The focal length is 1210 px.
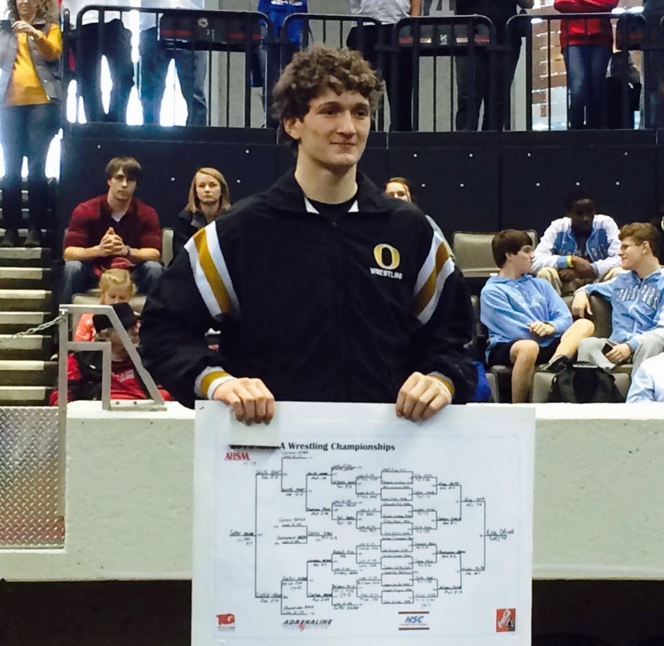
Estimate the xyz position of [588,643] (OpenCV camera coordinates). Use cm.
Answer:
(89, 110, 416)

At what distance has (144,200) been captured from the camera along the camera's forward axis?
10.3 metres

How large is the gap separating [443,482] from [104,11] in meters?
8.69

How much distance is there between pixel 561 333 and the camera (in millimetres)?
7613

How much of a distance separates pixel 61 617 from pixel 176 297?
7.61 feet

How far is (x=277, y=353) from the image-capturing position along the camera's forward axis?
2.27 meters

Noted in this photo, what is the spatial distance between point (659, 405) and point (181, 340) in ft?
7.02

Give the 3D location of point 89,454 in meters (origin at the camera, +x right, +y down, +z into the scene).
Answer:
(-0.71, 0.39, 3.54)

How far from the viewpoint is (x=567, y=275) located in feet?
28.1

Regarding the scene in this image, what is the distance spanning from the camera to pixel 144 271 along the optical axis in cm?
814

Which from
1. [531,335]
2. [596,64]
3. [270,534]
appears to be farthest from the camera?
[596,64]

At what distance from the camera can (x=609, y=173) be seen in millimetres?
10516

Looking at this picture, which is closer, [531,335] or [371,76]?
[371,76]

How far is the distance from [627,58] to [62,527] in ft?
27.2

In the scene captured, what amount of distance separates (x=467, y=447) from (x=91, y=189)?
8.45 metres

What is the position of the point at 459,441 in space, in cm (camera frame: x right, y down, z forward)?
(23, 21, 217)

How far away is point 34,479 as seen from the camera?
3779 millimetres

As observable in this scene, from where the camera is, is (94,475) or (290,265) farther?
(94,475)

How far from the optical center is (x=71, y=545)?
3.57 metres

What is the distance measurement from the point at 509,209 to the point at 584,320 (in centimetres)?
310

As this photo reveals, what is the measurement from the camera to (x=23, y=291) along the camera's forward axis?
8898mm

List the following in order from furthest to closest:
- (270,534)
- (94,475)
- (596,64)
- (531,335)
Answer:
(596,64)
(531,335)
(94,475)
(270,534)
